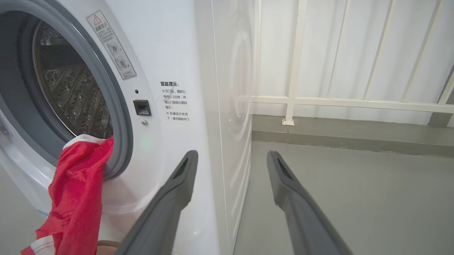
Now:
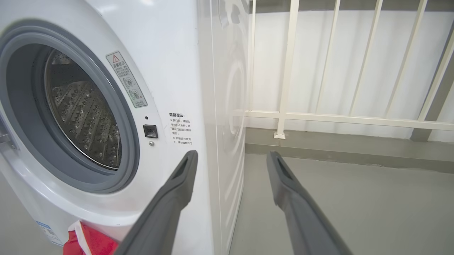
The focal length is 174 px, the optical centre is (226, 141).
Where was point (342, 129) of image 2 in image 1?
[355, 115]
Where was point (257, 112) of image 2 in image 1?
[264, 97]
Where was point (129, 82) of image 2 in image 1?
[114, 48]
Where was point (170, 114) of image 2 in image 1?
[161, 83]
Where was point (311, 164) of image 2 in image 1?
[322, 151]
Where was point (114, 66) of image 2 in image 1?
[96, 29]
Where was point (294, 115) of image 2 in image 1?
[304, 100]
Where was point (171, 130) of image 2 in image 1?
[163, 103]
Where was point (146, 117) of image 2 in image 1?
[136, 91]
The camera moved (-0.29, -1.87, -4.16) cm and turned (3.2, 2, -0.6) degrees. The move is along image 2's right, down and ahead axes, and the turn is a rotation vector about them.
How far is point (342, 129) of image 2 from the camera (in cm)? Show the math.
In image 1: (355, 115)
Lens distortion: small
Without the rotation = (355, 115) rotated by (-3.2, -2, 0.6) degrees = (345, 127)
Shift in x = 345 - 342 = 3 px, too small to triangulate
Estimated depth ≈ 125.5 cm
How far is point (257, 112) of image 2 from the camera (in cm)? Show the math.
In image 1: (264, 97)
Lens distortion: small
Without the rotation = (264, 97) rotated by (-3.2, -2, 0.6) degrees = (258, 108)
Shift in y = 108 - 112 = -4 px, too small to triangulate
Estimated depth ≈ 119.6 cm
